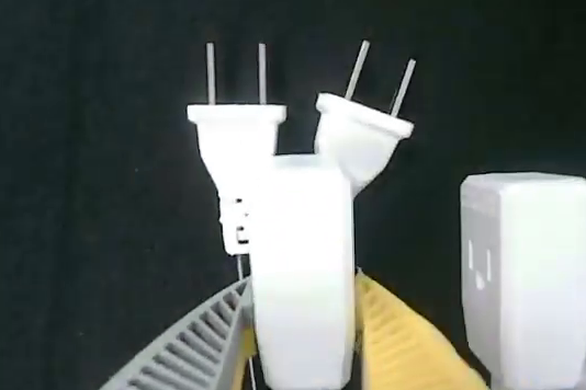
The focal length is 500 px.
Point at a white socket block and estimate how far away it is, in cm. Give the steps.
Pixel: (302, 254)
Edge pixels: (252, 281), (354, 278)
Size in the image = √((354 − 252)² + (281 − 278)²) = 102 px
Physical size ≈ 2.1 cm
Depth = focal length × physical size ÷ size in the image = 500 × 2.1 ÷ 102 = 10.3 cm
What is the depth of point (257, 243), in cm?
10.2
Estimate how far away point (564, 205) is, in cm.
10.7
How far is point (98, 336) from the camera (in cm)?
13.5
